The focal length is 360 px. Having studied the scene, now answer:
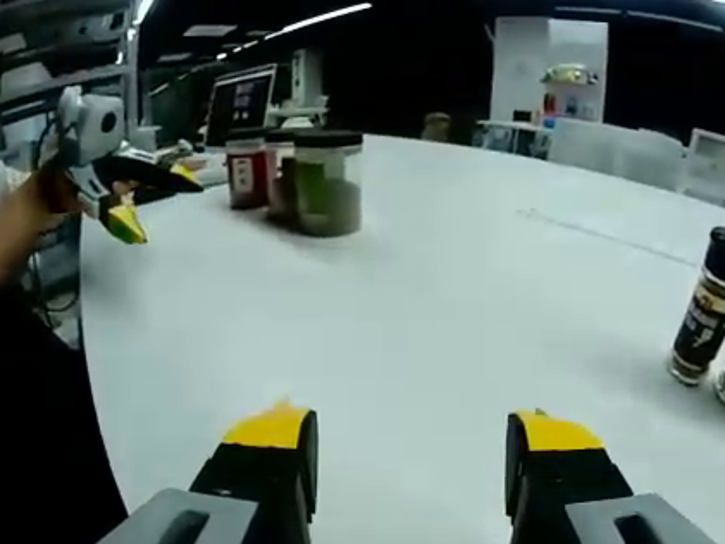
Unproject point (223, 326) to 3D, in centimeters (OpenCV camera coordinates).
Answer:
(-11.2, 4.4, 27.4)

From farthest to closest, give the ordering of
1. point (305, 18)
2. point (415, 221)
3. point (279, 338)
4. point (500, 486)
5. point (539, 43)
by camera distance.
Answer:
point (305, 18) > point (539, 43) > point (415, 221) > point (279, 338) > point (500, 486)

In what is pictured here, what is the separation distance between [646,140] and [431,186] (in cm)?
76.3

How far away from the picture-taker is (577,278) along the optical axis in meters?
0.327

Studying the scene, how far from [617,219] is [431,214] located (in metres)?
0.321

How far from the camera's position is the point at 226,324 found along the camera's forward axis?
275 mm

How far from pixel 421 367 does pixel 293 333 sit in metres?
0.098

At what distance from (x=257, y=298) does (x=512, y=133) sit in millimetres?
4099

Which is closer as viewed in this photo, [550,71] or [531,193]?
[531,193]

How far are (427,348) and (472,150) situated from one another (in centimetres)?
103.5

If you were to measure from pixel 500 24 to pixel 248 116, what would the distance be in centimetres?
493.0

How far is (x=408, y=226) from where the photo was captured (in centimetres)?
46.6

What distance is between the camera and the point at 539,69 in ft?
12.990

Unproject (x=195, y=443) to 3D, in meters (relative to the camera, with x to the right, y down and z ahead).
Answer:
(-0.095, 0.096, 0.172)

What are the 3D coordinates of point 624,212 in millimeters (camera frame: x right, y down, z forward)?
(473, -102, 532)

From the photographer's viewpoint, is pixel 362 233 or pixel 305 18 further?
pixel 305 18

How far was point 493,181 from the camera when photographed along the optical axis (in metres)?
0.707

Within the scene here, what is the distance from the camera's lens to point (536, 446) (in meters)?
0.083

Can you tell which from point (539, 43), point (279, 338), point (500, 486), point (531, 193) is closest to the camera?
point (500, 486)

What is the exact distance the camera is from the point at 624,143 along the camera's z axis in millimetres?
844

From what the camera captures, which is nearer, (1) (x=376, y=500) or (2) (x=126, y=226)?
(1) (x=376, y=500)

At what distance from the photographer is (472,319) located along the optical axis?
27.7 centimetres

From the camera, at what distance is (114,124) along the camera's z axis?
31.0cm
